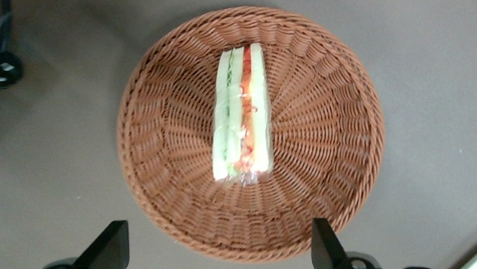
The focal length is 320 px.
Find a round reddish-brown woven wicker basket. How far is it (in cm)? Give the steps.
Position in the image: (327, 118)
Opposite edges: (139, 202), (361, 64)
Size in pixels = √((361 − 139)² + (202 − 64)²) = 261 px
True size ≈ 28.8 cm
Distance = focal length × true size / size in pixels = 320 × 28.8 / 261 = 35.3 cm
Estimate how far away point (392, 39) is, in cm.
38.2
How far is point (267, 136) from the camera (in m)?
0.295
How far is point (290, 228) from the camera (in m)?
0.388
